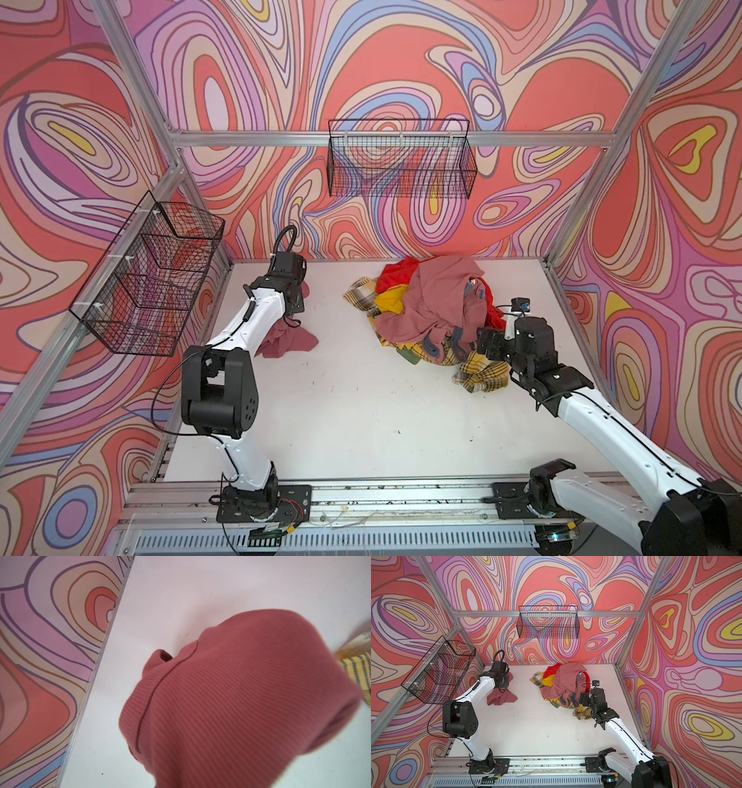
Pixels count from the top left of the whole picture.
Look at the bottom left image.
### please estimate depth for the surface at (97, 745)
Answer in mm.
approximately 258 millimeters

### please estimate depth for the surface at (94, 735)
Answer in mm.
approximately 262 millimeters

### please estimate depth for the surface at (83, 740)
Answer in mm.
approximately 266 millimeters

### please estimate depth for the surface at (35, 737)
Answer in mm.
approximately 263 millimeters

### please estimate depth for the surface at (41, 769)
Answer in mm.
approximately 288 millimeters

